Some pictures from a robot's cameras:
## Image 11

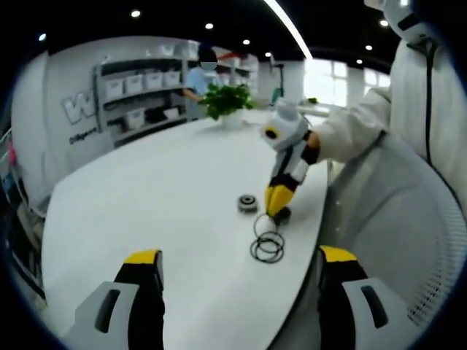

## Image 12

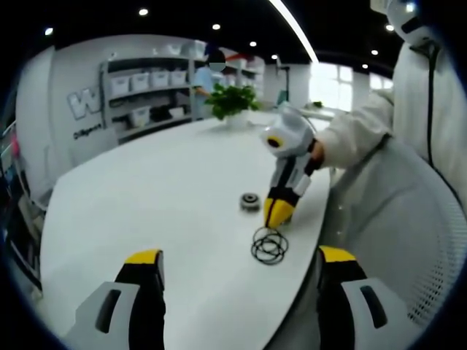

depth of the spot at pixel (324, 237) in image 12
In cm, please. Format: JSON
{"value_cm": 24.3}
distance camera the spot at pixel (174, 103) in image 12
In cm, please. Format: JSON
{"value_cm": 253.1}
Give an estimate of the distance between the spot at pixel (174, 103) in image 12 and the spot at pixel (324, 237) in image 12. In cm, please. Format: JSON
{"value_cm": 307.5}
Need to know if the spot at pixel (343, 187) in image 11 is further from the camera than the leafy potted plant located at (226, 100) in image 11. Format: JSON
{"value": false}
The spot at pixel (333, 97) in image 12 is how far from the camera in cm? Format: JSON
{"value_cm": 362.3}
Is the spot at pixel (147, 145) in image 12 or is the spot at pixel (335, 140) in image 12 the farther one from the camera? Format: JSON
{"value": "spot at pixel (147, 145) in image 12"}
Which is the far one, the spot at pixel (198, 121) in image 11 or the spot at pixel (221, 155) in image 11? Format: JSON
{"value": "spot at pixel (198, 121) in image 11"}
